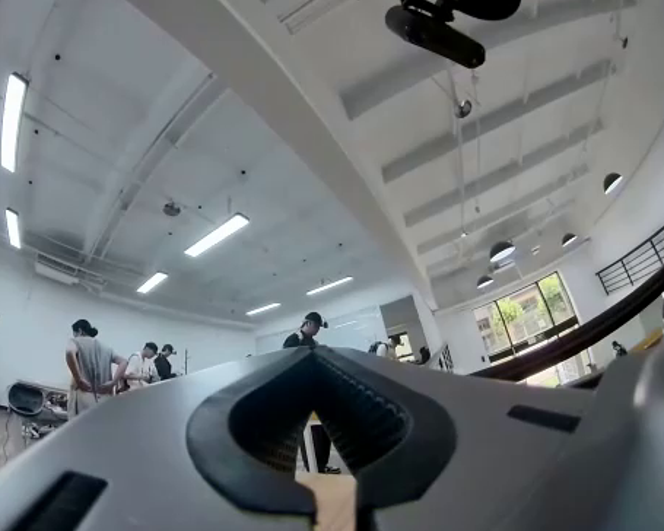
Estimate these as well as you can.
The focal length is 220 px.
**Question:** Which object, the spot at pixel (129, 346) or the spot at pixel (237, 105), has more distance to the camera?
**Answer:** spot at pixel (129, 346)

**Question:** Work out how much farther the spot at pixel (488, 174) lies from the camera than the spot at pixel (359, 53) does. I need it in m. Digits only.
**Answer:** 2.07

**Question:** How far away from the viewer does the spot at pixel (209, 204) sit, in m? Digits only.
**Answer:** 2.87

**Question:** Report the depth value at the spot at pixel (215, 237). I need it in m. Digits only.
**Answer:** 2.36

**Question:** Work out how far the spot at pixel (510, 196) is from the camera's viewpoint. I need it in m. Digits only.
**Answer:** 4.24

